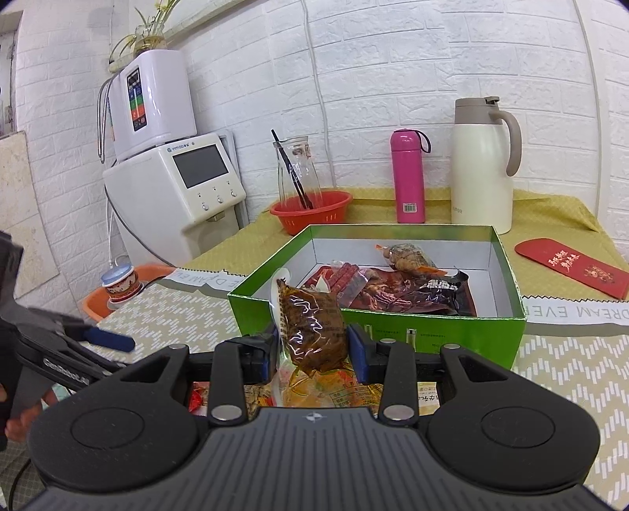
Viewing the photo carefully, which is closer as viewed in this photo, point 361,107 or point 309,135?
point 361,107

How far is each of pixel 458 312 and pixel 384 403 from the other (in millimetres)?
228

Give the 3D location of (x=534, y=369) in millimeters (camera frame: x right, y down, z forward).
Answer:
(205, 106, 202)

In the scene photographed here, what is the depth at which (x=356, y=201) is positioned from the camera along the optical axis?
71.2 centimetres

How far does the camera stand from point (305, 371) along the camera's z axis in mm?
124

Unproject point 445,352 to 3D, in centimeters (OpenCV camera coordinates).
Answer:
(4.2, 3.1, 8.3)

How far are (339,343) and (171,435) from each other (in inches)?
3.59

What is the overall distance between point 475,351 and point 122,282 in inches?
31.69

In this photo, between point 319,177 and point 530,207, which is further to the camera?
point 319,177

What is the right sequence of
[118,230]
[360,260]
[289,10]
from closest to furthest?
[360,260]
[289,10]
[118,230]

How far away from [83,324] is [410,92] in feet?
2.28

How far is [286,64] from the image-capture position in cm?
63.5

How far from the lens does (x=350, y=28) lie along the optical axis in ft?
1.73

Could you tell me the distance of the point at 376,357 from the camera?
93mm

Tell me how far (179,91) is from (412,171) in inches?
25.80

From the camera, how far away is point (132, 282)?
27.77 inches

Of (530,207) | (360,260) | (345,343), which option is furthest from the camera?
(530,207)

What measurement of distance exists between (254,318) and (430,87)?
1.903 feet

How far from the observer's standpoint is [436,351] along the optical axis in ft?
0.71

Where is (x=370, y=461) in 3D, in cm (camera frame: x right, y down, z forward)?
(1.0, 3.7, 4.3)

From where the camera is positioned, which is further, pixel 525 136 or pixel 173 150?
pixel 173 150

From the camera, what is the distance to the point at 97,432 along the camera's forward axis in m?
0.04

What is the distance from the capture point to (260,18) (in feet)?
1.95
